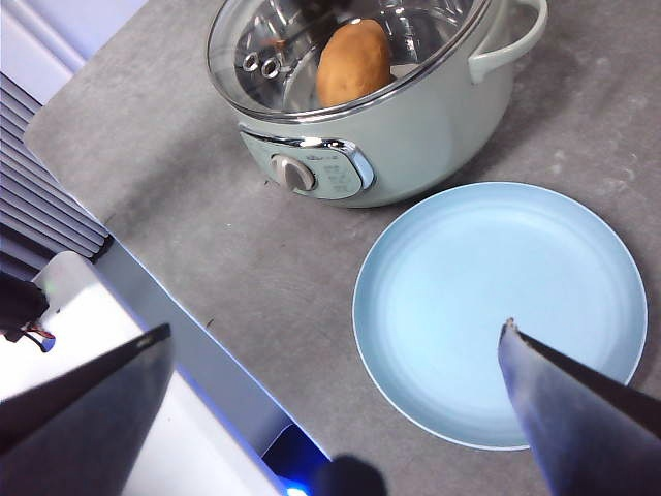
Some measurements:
If a hook dragged the steamer horizontally until it reached the nearer side edge of the picture, would it move left or right?
A. left
B. right
B.
Would turning the camera right swing it toward or away from the steamer?
A. away from
B. toward
B.
